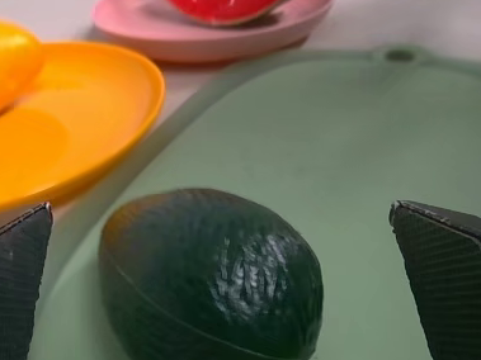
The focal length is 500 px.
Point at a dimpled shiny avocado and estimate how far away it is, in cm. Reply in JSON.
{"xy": [211, 284], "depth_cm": 12.6}
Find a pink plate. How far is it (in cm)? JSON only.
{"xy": [132, 15], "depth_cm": 44.0}
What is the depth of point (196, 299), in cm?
12.5
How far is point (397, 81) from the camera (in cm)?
29.9
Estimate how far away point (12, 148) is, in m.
0.277
